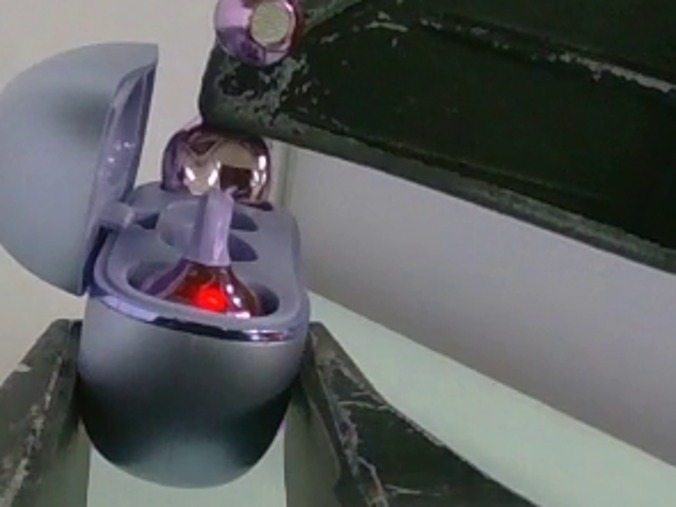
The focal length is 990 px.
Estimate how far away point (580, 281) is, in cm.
81.8
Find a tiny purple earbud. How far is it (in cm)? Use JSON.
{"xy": [260, 14], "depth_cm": 14.6}
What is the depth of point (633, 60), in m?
0.141
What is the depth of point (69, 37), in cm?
70.1
